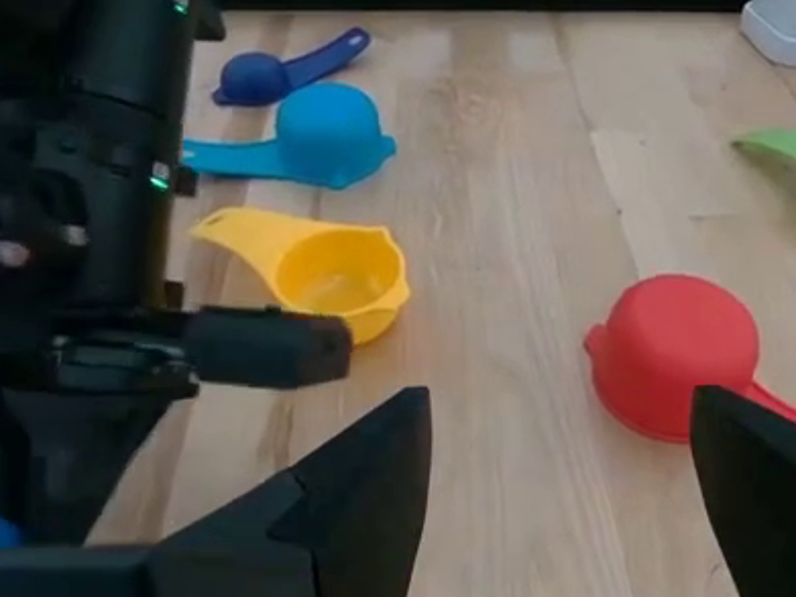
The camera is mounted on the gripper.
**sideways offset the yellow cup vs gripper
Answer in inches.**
4.2 in to the left

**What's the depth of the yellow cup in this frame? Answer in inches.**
13.6 in

